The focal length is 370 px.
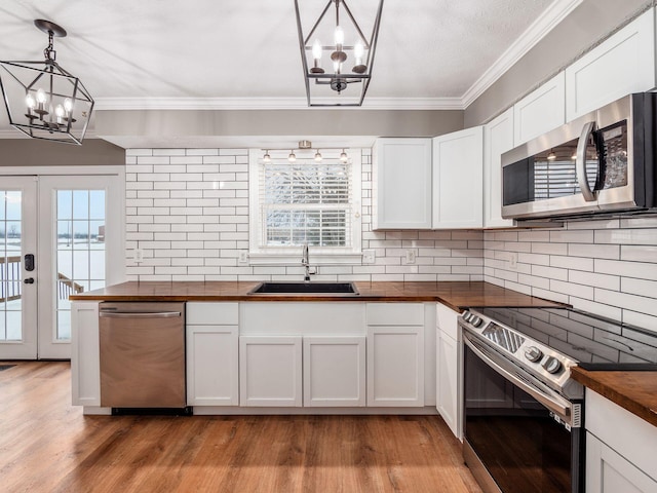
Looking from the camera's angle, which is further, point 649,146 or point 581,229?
point 581,229

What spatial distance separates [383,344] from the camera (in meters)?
2.61

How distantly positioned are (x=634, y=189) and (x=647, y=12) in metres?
0.67

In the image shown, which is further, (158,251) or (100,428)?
(158,251)

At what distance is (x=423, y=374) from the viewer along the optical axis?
2602mm

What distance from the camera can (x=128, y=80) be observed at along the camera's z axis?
264 cm

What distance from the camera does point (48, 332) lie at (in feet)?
12.5

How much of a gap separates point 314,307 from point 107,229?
246cm

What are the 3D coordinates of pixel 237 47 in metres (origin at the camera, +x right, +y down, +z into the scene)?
(-0.55, -1.20, 2.22)

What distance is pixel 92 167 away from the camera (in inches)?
146

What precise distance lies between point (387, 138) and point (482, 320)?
5.62ft

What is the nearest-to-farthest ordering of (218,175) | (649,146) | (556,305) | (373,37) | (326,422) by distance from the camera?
(649,146) < (373,37) < (556,305) < (326,422) < (218,175)

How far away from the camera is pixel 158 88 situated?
2768mm

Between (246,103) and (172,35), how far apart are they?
92 centimetres

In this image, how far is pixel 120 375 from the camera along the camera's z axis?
2.62m

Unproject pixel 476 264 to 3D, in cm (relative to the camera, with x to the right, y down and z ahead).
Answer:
(133, 16, 331)

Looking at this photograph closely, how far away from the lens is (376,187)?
3.05 metres

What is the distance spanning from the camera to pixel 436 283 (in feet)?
10.5

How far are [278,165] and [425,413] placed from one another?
7.76 ft

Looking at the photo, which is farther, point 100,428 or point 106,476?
point 100,428

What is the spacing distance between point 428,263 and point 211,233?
6.50 feet

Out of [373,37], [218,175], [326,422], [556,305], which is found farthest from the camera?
[218,175]

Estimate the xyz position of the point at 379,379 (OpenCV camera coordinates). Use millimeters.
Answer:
(360, 942, 2609)
